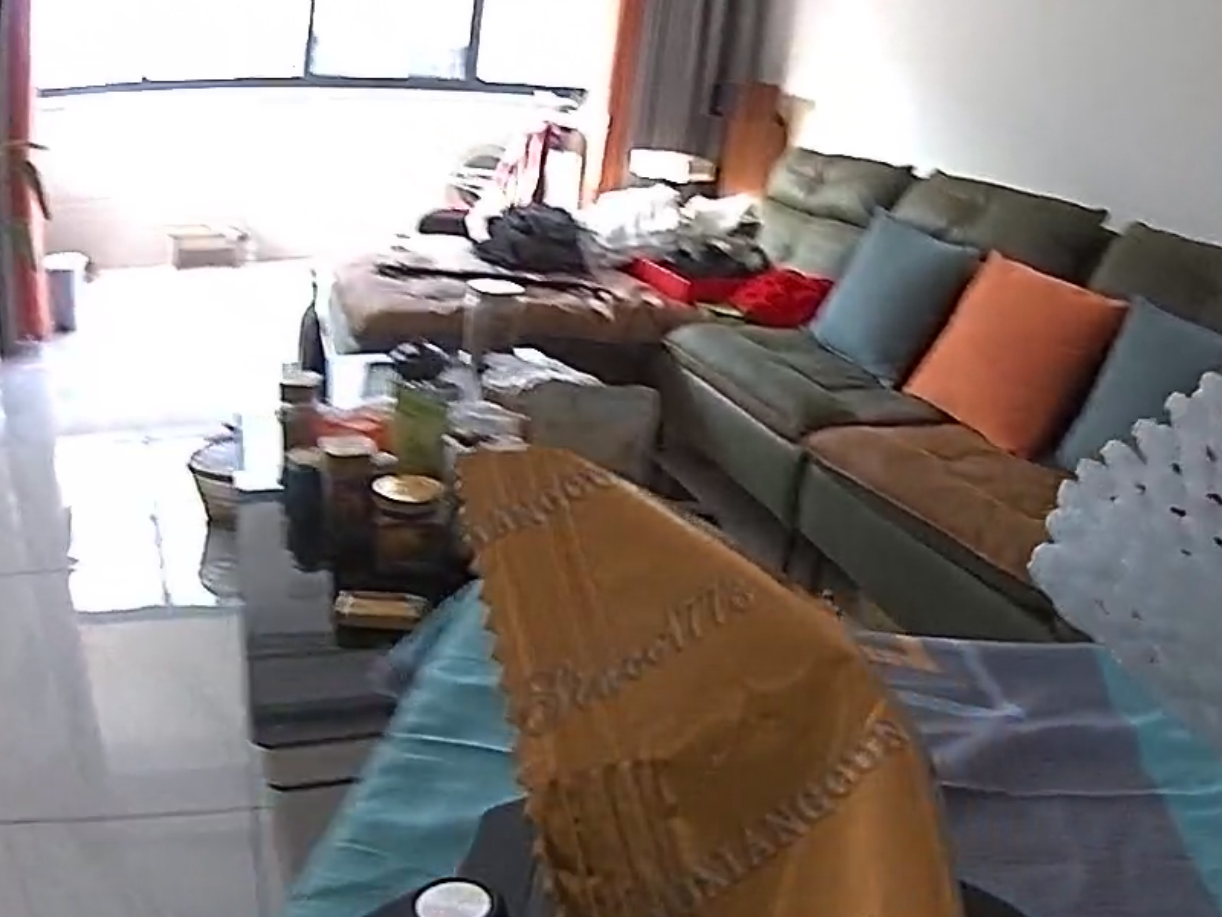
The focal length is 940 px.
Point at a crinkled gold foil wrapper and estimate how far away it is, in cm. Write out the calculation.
Pixel: (721, 793)
Opposite edges: (524, 808), (902, 715)
Span in pixels = sqrt((902 - 524)^2 + (808 - 715)^2) = 389 px
Physical span: about 3.2 cm
Distance = focal length * physical span / span in pixels = 940 * 3.2 / 389 = 7.7 cm
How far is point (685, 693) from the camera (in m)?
0.077
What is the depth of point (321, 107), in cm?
437.6
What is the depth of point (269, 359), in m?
3.144
